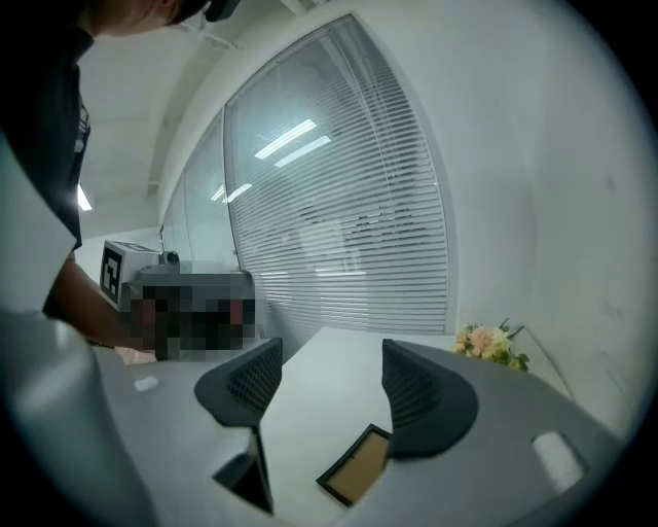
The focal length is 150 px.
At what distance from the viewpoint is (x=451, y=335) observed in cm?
42.7

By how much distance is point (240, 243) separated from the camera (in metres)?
0.951

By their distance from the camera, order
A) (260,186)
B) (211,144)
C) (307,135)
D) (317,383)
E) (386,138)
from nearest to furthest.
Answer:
1. (317,383)
2. (386,138)
3. (307,135)
4. (260,186)
5. (211,144)

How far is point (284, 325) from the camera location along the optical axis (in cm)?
89.8

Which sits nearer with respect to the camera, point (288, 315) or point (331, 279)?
point (331, 279)

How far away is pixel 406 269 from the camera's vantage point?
1.686 ft

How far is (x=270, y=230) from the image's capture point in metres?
0.785

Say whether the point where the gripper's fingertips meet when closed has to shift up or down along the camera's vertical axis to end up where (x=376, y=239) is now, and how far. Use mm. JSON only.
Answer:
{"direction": "up", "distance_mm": 136}

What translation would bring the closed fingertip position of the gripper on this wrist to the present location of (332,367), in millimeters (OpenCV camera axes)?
(19, 279, 325)

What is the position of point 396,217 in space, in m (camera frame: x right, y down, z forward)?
(0.233, -0.154, 0.499)

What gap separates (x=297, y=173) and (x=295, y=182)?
43 millimetres

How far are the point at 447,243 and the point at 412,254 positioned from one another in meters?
0.122

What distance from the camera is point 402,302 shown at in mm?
538

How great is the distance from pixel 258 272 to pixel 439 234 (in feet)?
3.078

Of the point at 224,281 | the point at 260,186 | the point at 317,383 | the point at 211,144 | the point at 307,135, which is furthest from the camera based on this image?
the point at 211,144

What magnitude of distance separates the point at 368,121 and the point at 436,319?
781 mm

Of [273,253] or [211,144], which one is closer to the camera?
[273,253]

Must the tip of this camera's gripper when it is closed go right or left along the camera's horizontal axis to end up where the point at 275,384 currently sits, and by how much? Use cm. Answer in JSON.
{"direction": "left", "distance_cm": 2.4}

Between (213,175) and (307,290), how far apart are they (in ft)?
3.973

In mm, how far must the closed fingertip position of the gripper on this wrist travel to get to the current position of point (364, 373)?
403

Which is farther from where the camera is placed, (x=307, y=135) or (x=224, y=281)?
(x=307, y=135)

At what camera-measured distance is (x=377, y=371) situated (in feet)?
1.256

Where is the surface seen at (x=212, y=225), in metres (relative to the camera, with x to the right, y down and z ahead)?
(-0.976, -0.304, 1.105)

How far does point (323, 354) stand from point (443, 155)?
2.537 ft

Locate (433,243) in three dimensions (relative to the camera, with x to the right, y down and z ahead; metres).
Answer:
(0.348, -0.062, 0.457)

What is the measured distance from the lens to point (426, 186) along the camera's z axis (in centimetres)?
42.9

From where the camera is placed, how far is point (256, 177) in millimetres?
766
